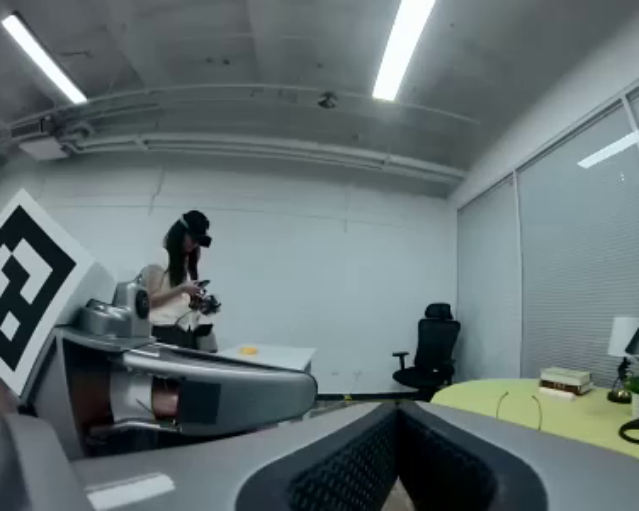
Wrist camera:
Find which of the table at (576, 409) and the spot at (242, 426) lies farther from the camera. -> The table at (576, 409)
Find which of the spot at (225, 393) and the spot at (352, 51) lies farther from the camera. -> The spot at (352, 51)
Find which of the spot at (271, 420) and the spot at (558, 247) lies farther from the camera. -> The spot at (558, 247)
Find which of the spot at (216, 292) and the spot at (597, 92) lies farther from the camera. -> The spot at (216, 292)
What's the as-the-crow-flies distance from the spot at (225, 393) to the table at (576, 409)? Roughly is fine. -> 121 cm
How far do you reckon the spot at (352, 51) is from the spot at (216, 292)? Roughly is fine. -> 306 cm
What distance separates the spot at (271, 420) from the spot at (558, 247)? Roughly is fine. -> 196 cm
